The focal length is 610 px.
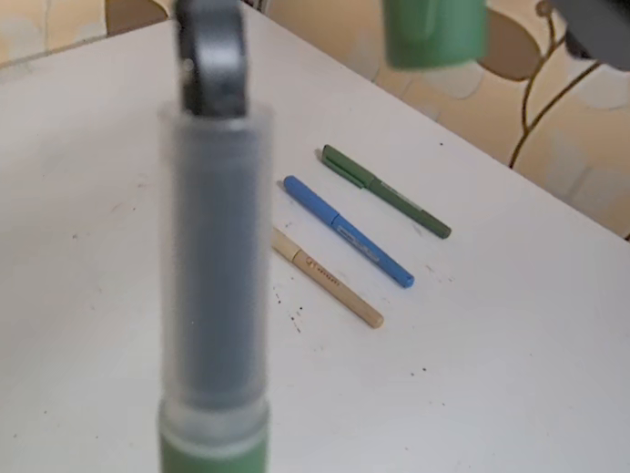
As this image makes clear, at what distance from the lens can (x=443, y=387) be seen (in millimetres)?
445

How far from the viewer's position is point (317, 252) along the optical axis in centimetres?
50.4

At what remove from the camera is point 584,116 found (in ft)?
2.251

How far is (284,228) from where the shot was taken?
1.689 feet

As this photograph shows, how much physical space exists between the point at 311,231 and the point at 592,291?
245 mm

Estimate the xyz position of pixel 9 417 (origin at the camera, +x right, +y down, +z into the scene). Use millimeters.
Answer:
(-179, 99, 332)

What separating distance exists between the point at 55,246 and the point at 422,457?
287mm

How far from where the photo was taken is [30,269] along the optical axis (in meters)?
0.408

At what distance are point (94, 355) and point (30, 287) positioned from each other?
70mm

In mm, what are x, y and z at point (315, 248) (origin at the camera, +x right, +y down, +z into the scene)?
(-4, 9, 506)

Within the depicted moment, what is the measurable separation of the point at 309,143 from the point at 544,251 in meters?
0.231

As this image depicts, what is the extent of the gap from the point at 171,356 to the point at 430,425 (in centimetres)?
38.6

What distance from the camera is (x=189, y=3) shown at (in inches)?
1.92

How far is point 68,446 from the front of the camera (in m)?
0.333

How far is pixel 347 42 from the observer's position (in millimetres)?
812

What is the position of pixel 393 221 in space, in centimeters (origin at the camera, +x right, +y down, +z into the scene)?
(6.4, -1.2, 55.9)

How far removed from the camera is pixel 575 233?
2.042ft
